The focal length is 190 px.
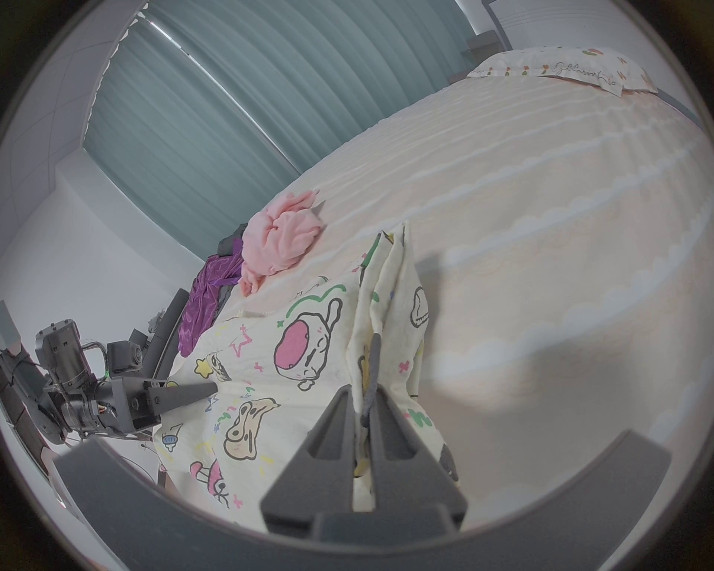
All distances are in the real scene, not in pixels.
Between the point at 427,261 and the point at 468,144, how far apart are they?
22.0 centimetres

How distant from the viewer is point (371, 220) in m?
0.235

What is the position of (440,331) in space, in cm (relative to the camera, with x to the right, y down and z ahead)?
(5.0, 2.7, 10.7)

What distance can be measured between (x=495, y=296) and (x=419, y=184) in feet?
0.590

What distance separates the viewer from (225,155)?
1.155m

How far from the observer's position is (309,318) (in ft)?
0.300

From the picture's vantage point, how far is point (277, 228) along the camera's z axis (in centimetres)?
29.3

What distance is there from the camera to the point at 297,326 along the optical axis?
92 millimetres

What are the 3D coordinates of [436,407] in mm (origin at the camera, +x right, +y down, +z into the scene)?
(41, 62, 84)

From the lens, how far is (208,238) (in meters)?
1.731

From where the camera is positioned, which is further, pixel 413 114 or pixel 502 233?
pixel 413 114

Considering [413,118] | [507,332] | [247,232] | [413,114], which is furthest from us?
[413,114]

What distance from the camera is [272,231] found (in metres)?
0.281

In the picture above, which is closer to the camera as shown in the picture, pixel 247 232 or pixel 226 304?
pixel 247 232

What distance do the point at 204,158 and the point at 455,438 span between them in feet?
6.603

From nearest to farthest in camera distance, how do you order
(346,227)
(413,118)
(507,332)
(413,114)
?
(507,332)
(346,227)
(413,118)
(413,114)

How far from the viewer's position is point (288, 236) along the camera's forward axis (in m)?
0.274

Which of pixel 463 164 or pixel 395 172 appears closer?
pixel 463 164

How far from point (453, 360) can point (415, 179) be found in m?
0.231

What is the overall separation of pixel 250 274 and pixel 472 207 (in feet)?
1.146

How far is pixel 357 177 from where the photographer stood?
1.243ft

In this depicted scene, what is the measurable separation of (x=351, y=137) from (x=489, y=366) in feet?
5.022

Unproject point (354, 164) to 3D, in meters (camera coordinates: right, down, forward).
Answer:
(-0.006, -0.335, 0.476)
